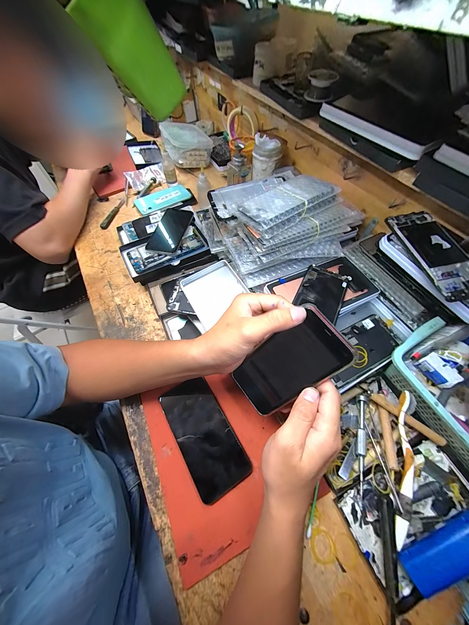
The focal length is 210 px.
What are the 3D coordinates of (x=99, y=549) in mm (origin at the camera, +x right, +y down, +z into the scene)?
(-147, 257, 231)

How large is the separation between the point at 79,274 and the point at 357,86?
782 mm

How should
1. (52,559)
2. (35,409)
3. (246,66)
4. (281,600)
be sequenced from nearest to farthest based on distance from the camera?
(281,600)
(52,559)
(35,409)
(246,66)

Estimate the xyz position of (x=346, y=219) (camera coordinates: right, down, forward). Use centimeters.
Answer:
(18.7, -15.6, 35.4)

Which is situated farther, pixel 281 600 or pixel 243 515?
pixel 243 515

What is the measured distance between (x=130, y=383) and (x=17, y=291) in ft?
1.825

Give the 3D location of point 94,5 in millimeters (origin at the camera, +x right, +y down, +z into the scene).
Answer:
(-118, -259, 179)

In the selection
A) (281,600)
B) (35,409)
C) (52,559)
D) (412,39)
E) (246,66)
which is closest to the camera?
(281,600)

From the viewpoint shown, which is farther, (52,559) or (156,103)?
(156,103)

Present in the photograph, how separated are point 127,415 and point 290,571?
0.878 feet

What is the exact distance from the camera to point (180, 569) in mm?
246

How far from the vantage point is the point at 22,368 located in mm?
247

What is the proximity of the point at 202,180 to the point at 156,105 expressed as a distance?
0.239 meters

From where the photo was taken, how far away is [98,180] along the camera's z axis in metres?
0.615

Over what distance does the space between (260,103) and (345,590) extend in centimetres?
87.2

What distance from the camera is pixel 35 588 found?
0.607ft

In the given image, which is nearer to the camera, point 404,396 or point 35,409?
point 35,409

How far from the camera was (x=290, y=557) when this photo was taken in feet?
0.632

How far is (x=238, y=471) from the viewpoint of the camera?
0.280 meters

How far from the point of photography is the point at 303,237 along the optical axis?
34.5cm

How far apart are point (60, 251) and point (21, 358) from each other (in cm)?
31.3

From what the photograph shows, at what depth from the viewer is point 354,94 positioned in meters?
0.375

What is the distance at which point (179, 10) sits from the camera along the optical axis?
0.539 m
